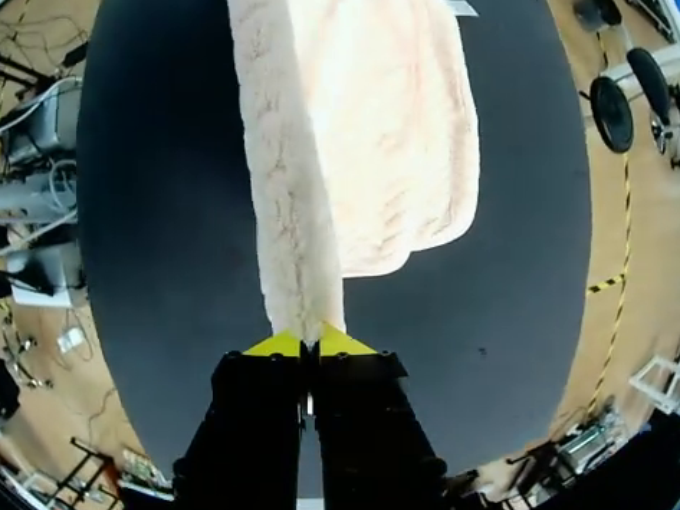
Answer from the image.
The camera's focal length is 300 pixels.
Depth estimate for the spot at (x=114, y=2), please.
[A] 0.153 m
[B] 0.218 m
B
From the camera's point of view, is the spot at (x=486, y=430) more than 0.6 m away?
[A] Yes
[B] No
B
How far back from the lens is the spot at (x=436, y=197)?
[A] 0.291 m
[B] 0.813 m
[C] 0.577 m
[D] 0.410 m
A
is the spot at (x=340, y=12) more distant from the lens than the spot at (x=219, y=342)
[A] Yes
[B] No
B
